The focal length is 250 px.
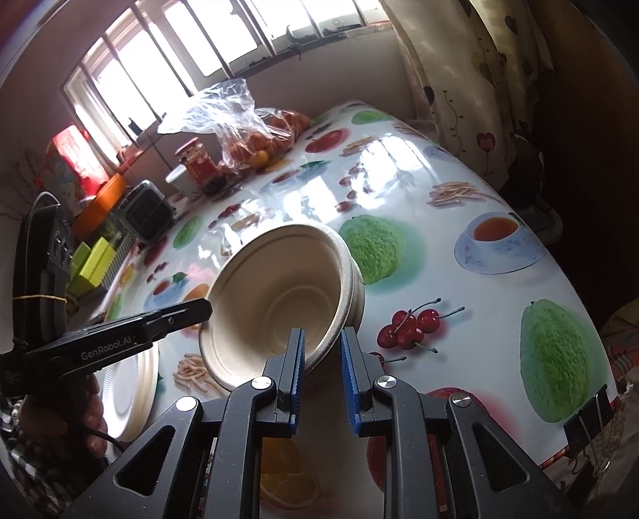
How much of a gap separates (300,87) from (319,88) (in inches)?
2.09

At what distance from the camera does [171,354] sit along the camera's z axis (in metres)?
0.26

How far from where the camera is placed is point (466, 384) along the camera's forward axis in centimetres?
12.8

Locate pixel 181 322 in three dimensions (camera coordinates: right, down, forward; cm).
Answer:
(-9.6, 3.6, 15.1)

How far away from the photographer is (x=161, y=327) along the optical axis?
12.7 cm

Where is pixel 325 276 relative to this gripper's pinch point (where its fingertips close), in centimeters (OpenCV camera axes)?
(0.4, -3.3, 5.8)

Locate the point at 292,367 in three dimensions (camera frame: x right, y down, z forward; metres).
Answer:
(-0.010, 0.037, 0.090)

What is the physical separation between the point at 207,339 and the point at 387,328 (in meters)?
0.14

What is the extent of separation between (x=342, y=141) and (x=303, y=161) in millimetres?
82

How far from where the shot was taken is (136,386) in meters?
0.20

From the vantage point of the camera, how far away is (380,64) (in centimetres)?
50.1

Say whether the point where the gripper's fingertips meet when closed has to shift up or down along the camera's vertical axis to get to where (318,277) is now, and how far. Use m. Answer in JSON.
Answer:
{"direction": "up", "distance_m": 0.032}

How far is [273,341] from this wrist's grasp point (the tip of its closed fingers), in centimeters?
7.7

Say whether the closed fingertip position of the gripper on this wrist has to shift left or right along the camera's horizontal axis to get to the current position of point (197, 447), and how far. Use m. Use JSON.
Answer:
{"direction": "left", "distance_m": 0.037}

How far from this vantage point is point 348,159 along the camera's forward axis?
35.7cm

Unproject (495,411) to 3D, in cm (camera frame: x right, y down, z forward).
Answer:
(11.1, 8.8, 10.7)

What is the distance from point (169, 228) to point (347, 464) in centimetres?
59.4

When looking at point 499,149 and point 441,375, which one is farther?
point 499,149

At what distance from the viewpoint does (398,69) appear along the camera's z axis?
508 millimetres

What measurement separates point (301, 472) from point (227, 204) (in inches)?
17.22

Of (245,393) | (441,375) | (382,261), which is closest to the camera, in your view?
(245,393)

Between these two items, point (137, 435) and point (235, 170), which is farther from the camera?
point (235, 170)

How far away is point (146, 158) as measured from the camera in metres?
0.65

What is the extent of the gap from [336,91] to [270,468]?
2.601 ft

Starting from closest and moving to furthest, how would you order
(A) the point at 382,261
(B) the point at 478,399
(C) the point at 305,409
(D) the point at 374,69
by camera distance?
(B) the point at 478,399 < (C) the point at 305,409 < (A) the point at 382,261 < (D) the point at 374,69

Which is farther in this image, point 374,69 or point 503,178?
point 374,69

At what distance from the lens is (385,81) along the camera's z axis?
1.780 feet
